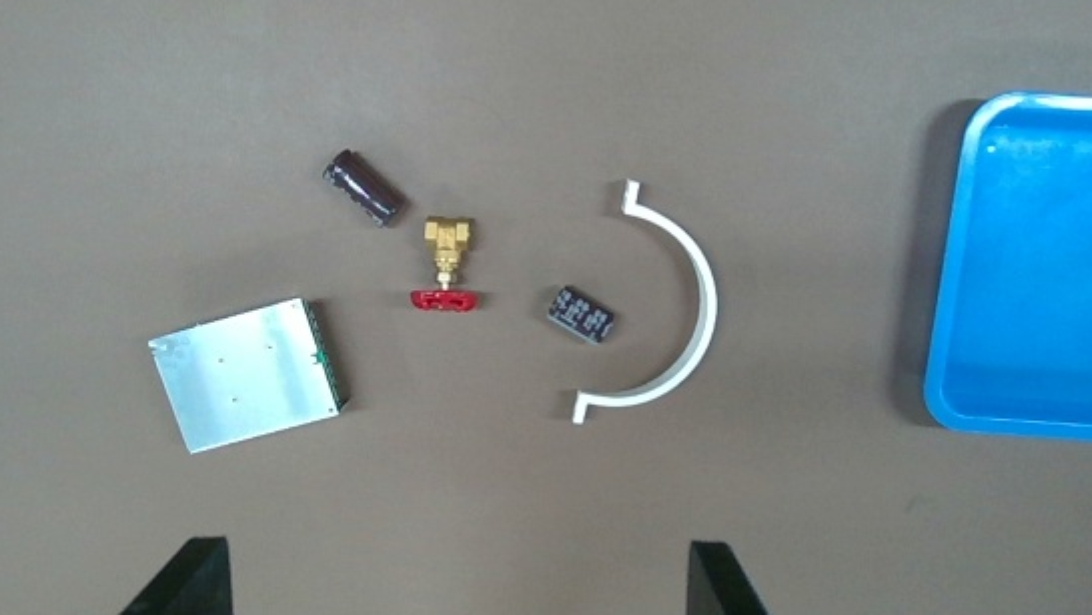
How broad is the metal plate at column 249, row 373 (inches)?
5.2 inches

what is distance of the metal plate at column 249, row 373 to the camera
Answer in inches.
24.2 inches

